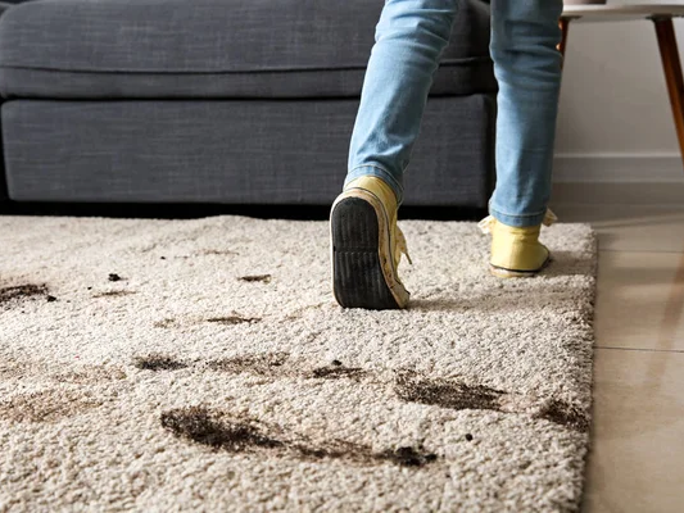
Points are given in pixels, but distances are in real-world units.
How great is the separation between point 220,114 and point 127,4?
311mm

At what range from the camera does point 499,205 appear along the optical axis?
4.37 ft

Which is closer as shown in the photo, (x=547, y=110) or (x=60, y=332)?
(x=60, y=332)

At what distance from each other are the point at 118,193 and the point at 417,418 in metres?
1.38

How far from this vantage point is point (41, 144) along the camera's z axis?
6.49ft

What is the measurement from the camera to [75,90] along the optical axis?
1928mm

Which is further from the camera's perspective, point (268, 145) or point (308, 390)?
point (268, 145)

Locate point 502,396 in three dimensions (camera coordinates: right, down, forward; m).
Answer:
(0.14, 0.13, 0.80)

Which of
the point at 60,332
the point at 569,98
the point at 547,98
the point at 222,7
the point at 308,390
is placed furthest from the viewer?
the point at 569,98

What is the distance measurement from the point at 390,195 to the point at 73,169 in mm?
1125

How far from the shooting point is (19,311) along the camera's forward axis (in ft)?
3.74

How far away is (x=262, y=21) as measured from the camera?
184 cm

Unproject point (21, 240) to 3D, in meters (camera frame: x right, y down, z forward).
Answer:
(-0.60, -0.03, 1.68)

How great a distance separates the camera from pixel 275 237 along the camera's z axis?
167 cm

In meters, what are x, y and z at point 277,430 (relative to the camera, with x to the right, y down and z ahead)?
(-0.05, 0.14, 0.73)

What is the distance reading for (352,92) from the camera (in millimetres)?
1827

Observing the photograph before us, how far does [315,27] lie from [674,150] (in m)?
1.27

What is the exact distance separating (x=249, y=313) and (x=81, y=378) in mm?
294

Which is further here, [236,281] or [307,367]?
[236,281]

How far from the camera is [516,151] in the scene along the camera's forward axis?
1291mm

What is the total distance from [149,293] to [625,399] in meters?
0.67

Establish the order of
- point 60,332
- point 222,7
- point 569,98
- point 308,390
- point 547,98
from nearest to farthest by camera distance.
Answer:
point 308,390, point 60,332, point 547,98, point 222,7, point 569,98

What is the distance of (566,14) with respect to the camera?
1.95 m
